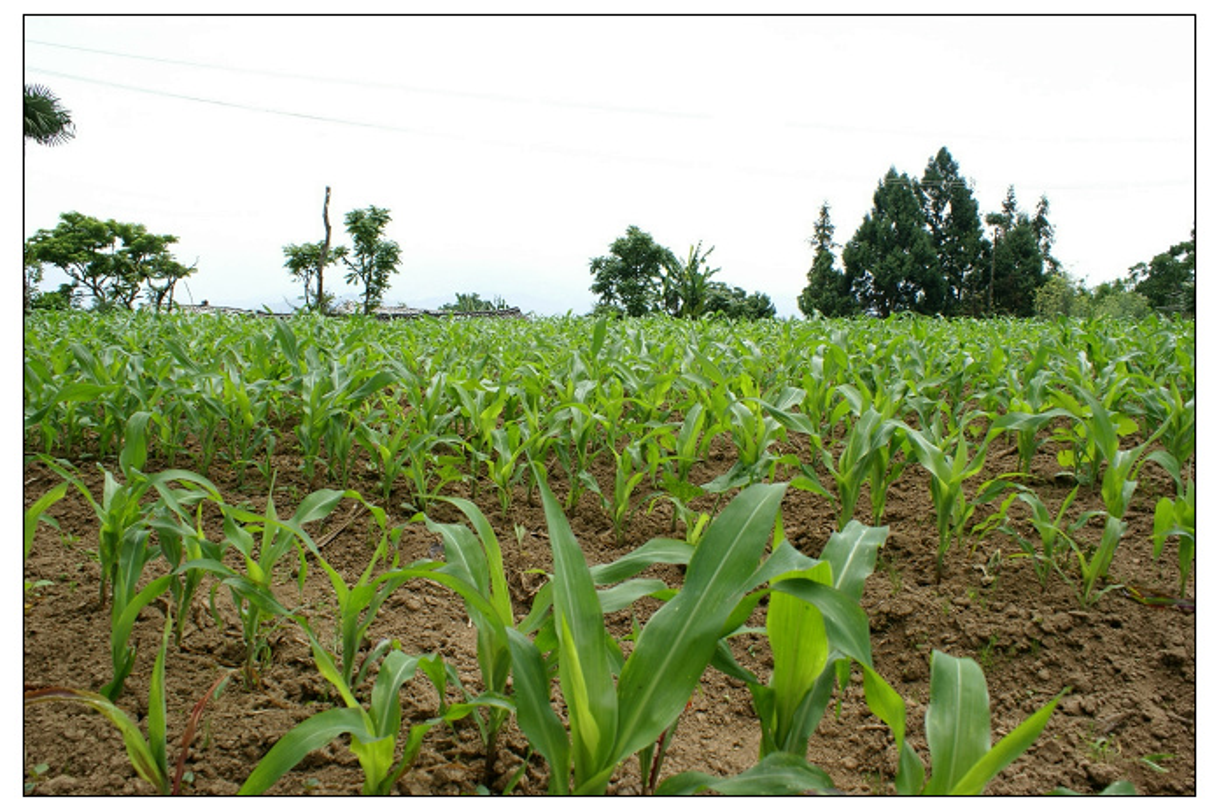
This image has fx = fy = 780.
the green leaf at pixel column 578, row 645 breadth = 44 millimetres
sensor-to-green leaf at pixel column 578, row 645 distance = 827 millimetres
